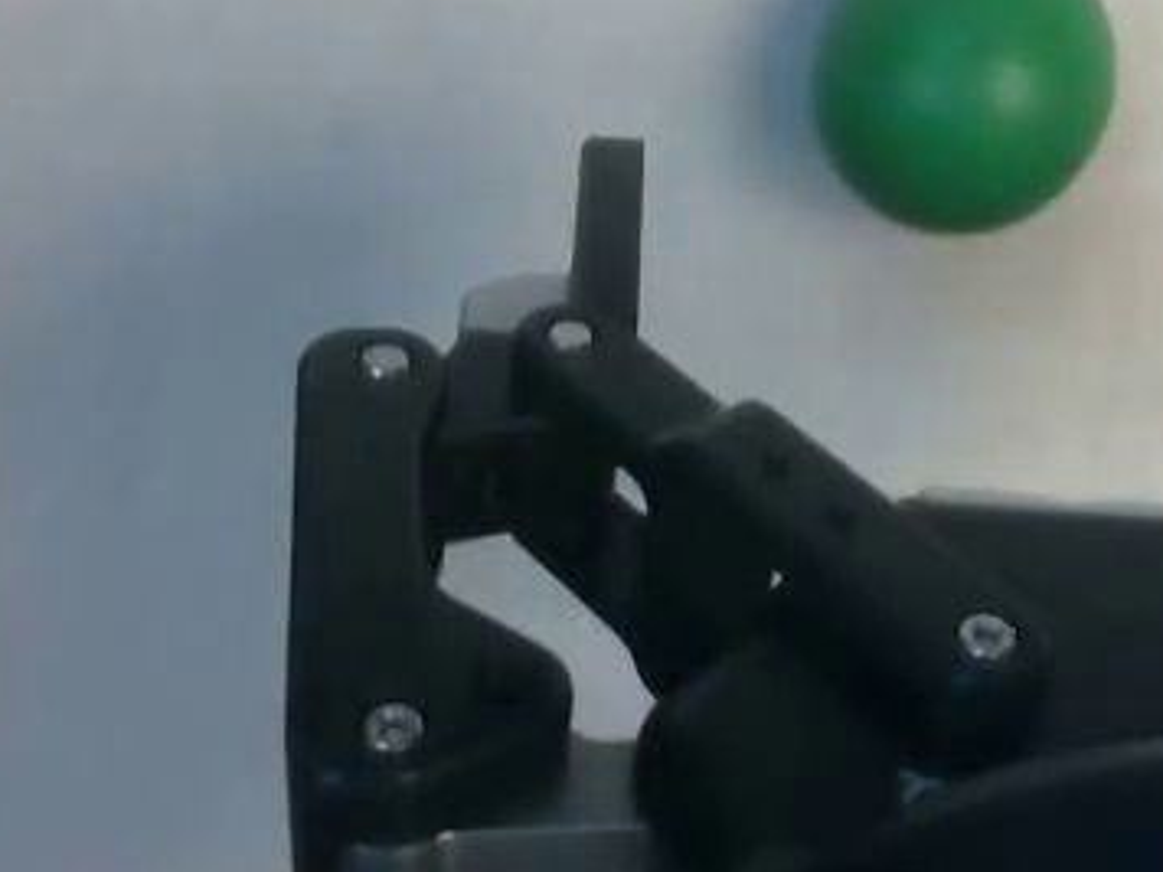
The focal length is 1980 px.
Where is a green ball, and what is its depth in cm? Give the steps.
Location: (962, 66)
Edge pixels: (815, 75), (1115, 75)
Size in pixels = 1115 - 815 = 300 px
Physical size ≈ 4.2 cm
Depth = focal length * physical size / size in pixels = 1980 * 4.2 / 300 = 27.7 cm
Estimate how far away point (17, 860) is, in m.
0.386
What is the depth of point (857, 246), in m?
0.322
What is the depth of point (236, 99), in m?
0.307
